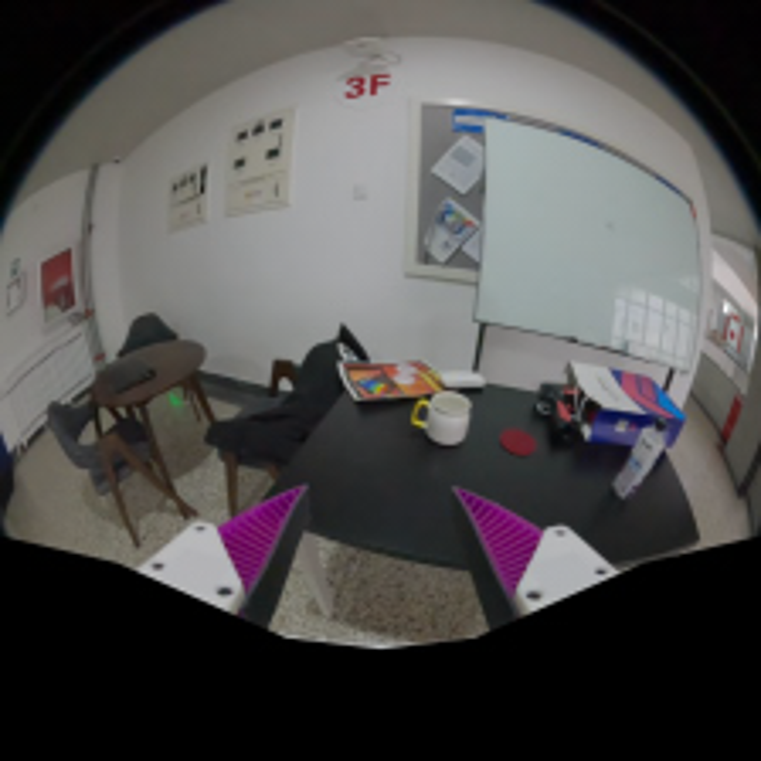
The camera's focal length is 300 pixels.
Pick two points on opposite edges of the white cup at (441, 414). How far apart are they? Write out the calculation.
Actual size ≈ 11.1 cm
Edge pixels: (441, 392), (441, 443)
Size in the image = 443 - 392 = 51 px
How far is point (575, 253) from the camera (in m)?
0.87
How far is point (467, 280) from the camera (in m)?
1.43
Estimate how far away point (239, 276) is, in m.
1.79
